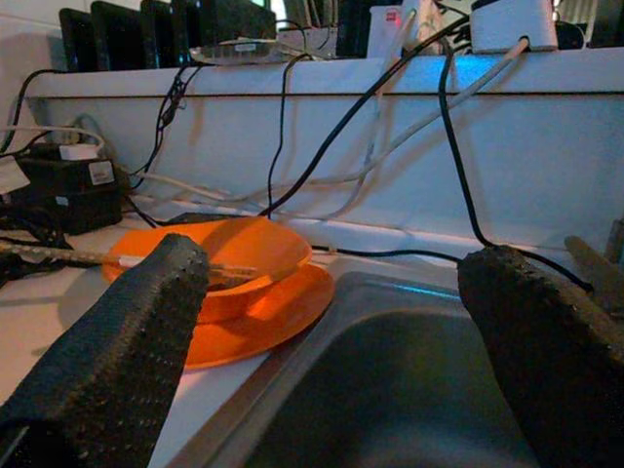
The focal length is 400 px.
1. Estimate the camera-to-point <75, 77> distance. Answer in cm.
63.3
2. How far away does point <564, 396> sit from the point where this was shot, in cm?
6.7
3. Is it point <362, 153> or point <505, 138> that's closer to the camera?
point <505, 138>
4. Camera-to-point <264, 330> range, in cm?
34.3
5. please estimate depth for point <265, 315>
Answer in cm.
36.9
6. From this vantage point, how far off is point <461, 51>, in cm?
38.3
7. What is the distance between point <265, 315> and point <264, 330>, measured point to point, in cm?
2.7
